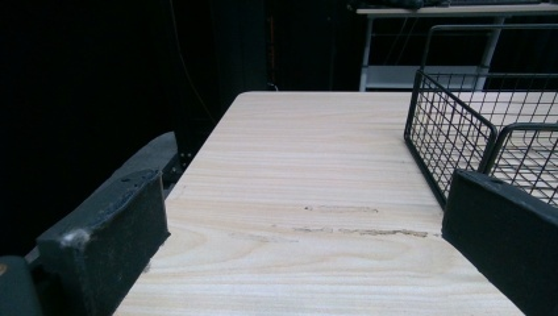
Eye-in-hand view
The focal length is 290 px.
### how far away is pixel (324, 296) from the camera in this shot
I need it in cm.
About 16.2 centimetres

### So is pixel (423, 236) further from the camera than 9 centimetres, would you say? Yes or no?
Yes

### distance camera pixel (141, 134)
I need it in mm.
About 1360 millimetres

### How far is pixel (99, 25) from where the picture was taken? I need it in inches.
About 41.9 inches

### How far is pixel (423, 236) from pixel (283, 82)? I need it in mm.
About 1924 millimetres

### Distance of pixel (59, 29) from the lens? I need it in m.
About 0.923 metres

